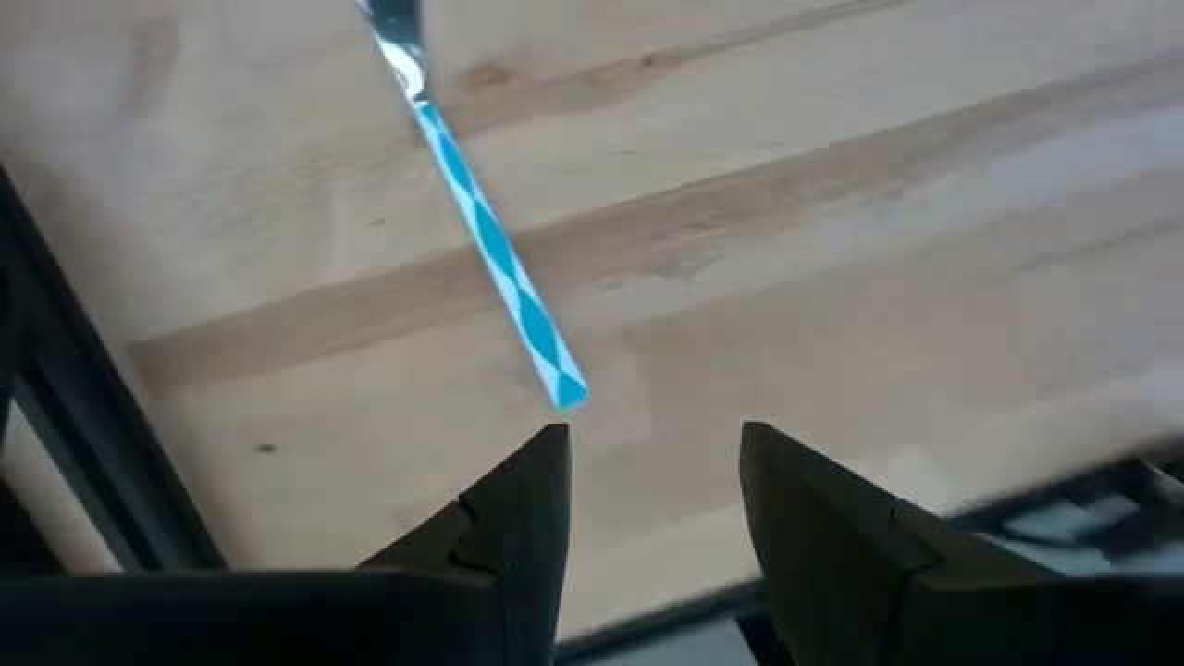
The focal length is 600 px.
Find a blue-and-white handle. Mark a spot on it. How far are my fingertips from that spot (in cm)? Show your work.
Where the fingertips would meet: pixel (652, 443), depth ≈ 11.0 cm
Blue-and-white handle: pixel (557, 369), depth ≈ 23.0 cm
Ahead = object depth - fingertip depth = 23.0 - 11.0 = 12.0 cm
Right of the fingertips ≈ -2.5 cm
Down from the fingertips ≈ -0.7 cm
Distance = √(ahead² + right² + down²) = √(12.0² + (-2.5)² + (-0.7)²) = 12.3 cm
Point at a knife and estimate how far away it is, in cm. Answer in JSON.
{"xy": [409, 61], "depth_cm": 19.6}
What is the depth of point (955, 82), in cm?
22.6
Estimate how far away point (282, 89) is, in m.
0.193
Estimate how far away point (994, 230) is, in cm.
24.8
